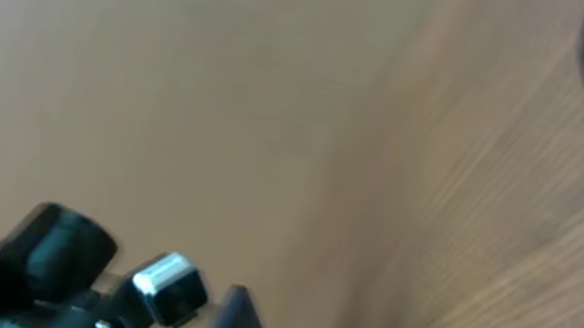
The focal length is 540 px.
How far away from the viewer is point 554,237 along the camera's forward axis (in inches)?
11.51

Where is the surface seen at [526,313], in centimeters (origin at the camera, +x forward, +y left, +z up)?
(29.1, -13.1, -8.4)

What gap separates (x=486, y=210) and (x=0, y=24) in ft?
2.083

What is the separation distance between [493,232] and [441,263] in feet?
0.190

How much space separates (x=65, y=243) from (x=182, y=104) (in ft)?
1.234

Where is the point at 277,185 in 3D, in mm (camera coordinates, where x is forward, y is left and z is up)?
(845, 21, -35)

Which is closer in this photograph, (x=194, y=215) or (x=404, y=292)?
(x=404, y=292)

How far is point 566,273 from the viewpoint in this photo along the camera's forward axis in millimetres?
275

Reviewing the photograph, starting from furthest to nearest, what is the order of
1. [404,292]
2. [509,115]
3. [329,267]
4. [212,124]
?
[212,124] → [329,267] → [404,292] → [509,115]

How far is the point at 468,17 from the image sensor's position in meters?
0.498

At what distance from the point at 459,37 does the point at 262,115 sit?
12.67 inches

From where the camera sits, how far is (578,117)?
0.311 meters

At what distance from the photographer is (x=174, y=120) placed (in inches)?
30.66

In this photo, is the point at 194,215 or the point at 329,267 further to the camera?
the point at 194,215

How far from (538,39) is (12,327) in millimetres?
408

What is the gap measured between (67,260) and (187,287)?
0.312 feet

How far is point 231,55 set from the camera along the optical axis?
27.27 inches

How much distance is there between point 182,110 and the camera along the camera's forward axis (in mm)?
765

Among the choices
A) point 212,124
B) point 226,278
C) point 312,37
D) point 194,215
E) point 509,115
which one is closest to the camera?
point 509,115

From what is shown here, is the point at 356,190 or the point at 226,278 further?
the point at 226,278

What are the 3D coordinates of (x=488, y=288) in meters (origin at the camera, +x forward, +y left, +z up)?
(0.330, -0.123, -0.079)

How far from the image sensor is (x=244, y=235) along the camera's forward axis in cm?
93.9

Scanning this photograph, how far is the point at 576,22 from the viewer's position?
0.345m
